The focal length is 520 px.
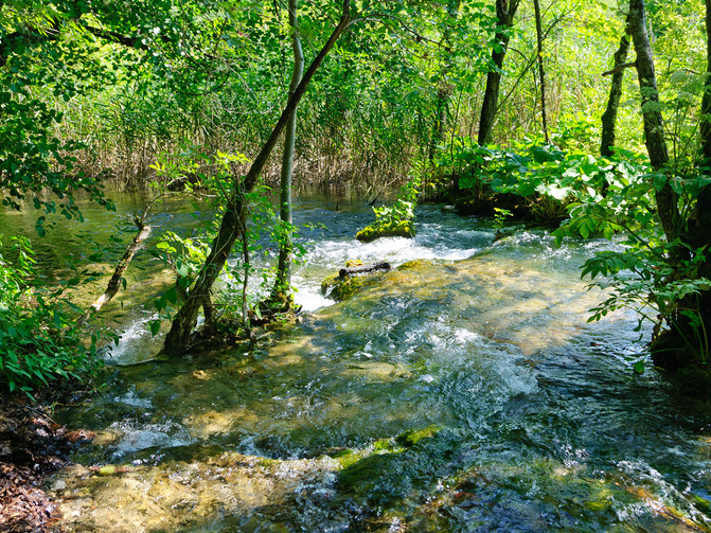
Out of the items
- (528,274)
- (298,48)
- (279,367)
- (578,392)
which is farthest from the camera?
(528,274)

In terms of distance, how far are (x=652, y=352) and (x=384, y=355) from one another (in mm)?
2148

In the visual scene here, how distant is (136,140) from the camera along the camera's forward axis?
687 inches

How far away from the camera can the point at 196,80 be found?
18.5 ft

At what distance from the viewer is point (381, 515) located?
2.47 meters

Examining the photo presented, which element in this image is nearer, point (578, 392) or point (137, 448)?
point (137, 448)

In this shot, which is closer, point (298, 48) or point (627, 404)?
point (627, 404)

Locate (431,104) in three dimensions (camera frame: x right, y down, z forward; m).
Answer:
(1.67, -3.53, 11.04)

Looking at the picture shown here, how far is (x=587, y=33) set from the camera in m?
10.2

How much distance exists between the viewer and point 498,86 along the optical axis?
13.1m

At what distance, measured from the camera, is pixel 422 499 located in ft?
8.46

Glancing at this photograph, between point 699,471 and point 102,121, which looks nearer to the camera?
point 699,471

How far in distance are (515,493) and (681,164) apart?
7.23 ft

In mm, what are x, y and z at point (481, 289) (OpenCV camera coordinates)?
(1569, 282, 6350)

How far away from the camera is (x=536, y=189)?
301 centimetres

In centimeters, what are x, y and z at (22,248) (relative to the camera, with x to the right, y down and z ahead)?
(-270, -16, 448)

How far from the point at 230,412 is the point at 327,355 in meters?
1.20

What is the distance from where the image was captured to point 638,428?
3.10 metres

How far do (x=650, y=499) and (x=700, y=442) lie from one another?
69 cm

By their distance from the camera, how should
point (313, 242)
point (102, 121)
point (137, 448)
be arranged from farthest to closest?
point (102, 121) → point (313, 242) → point (137, 448)

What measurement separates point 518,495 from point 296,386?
194 cm

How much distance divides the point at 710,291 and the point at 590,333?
1.54 m

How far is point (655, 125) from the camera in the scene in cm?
355
